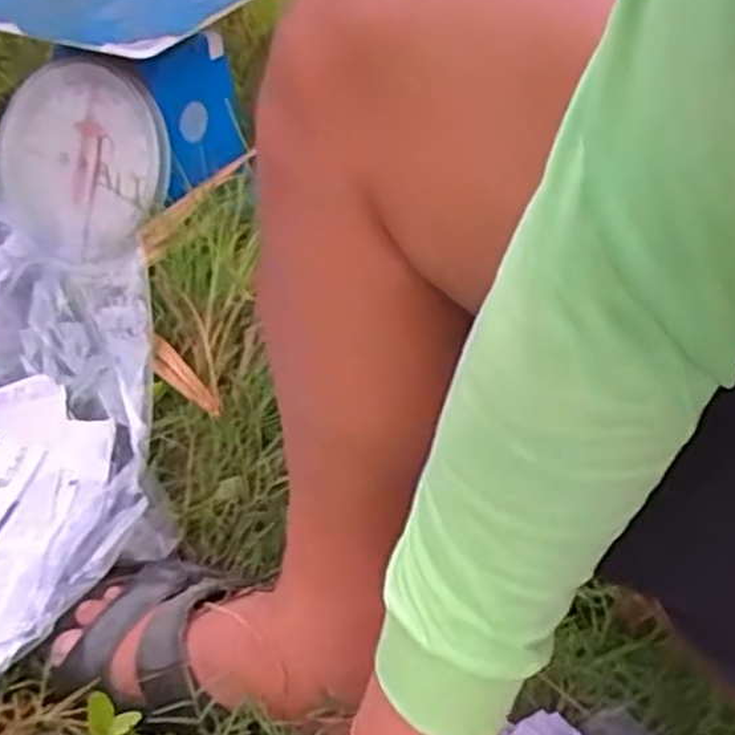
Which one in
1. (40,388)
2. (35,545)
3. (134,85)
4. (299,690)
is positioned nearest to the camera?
(299,690)

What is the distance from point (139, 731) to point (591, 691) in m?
0.273

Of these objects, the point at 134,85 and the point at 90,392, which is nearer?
the point at 90,392

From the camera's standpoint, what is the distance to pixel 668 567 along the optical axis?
34.3 centimetres

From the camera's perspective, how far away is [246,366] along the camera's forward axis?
76.8 cm

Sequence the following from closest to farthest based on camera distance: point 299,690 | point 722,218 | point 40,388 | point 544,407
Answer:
point 722,218 → point 544,407 → point 299,690 → point 40,388

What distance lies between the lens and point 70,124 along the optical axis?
0.904 m

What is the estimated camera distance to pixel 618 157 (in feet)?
0.825

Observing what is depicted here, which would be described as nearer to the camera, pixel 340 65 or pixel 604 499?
pixel 604 499

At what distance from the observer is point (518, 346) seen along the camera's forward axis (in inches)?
11.33

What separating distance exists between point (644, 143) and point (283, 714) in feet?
1.427

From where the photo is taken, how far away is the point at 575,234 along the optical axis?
269mm

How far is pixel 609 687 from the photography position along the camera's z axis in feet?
1.699

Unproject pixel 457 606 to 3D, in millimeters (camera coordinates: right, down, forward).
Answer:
(34, 90, 338)

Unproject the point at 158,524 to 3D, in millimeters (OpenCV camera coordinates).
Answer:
(-155, 117, 686)

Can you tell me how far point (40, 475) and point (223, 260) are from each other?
0.228m

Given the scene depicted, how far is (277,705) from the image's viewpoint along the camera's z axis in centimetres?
55.8

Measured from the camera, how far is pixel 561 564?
12.99 inches

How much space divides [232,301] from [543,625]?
19.47 inches

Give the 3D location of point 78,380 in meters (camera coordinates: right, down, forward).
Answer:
(-0.236, 0.009, 0.750)

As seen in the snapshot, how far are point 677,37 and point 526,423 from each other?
13.2 centimetres

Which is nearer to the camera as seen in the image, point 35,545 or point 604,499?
point 604,499

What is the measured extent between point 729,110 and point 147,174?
0.742m
